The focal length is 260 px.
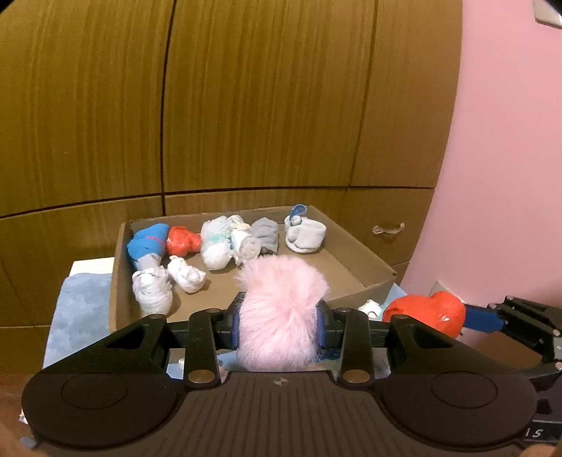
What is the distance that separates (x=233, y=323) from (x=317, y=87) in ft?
1.238

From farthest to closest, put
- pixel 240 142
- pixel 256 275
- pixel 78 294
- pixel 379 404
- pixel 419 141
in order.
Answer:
1. pixel 419 141
2. pixel 240 142
3. pixel 78 294
4. pixel 256 275
5. pixel 379 404

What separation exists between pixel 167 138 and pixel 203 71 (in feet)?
0.341

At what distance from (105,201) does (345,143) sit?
0.400 meters

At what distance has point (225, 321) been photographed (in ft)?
0.329

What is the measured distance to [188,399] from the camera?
4.9cm

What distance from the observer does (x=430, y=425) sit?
1.47 inches

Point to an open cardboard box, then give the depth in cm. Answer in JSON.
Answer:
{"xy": [365, 257], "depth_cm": 33.3}

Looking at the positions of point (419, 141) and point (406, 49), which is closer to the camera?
point (406, 49)

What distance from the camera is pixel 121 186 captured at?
32.1cm

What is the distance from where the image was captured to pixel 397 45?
37.5cm

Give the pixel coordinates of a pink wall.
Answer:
(509, 176)

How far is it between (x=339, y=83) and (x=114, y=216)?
409 millimetres

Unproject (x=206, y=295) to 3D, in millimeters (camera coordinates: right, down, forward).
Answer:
(-88, 70, 292)

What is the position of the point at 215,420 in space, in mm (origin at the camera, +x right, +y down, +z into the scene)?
(-14, 39, 43)

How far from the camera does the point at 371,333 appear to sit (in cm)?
8.9

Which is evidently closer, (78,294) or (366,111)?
(78,294)

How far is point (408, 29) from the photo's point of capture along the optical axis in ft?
1.190

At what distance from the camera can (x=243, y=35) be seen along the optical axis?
0.936ft

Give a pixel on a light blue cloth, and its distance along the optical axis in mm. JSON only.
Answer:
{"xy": [81, 309], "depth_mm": 232}
